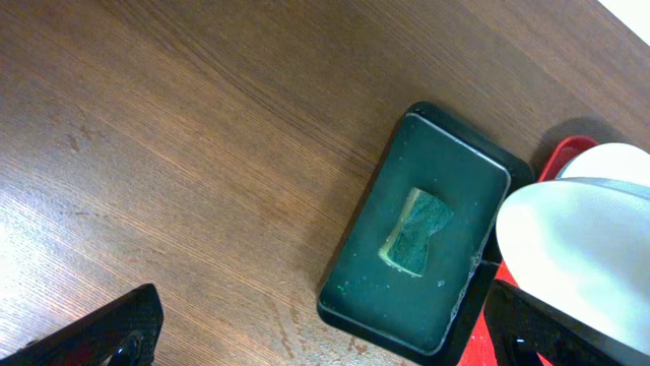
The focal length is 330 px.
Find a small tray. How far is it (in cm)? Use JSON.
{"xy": [411, 314], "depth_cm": 40.4}
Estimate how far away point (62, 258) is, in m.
0.331
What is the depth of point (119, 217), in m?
0.344
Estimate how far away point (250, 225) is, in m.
0.372
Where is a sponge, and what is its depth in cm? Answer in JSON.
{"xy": [428, 214], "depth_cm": 39.5}
